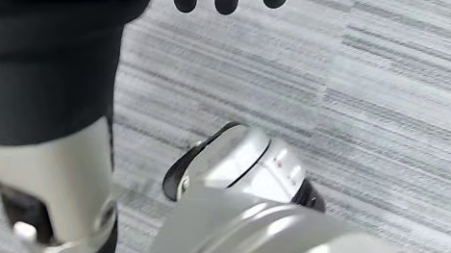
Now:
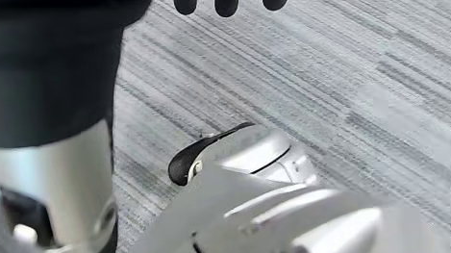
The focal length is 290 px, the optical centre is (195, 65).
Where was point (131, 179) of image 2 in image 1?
[126, 208]
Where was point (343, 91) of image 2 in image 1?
[316, 71]
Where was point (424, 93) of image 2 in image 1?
[390, 56]
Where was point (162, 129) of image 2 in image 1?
[149, 147]
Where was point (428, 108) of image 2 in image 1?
[397, 69]
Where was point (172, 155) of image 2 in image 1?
[164, 172]
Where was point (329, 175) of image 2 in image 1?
[319, 155]
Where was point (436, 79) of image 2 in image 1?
[398, 41]
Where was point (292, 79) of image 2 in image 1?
[266, 69]
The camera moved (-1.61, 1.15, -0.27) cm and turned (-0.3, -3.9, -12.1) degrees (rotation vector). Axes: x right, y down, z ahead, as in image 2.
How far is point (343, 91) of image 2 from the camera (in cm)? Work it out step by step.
Match in image 1: (316, 71)
Lens distortion: small
With the camera's turn undone = (316, 71) rotated by (0.3, 3.9, 12.1) degrees = (336, 98)
Disparity in x = 336 - 343 = -7 px, too small to triangulate
Depth by eye: about 55.3 cm
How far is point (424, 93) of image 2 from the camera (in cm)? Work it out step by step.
Match in image 1: (390, 56)
Lens distortion: small
With the camera's turn undone = (390, 56) rotated by (0.3, 3.9, 12.1) degrees = (417, 99)
Disparity in x = 417 - 424 = -7 px, too small to triangulate
Depth by eye: about 53.9 cm
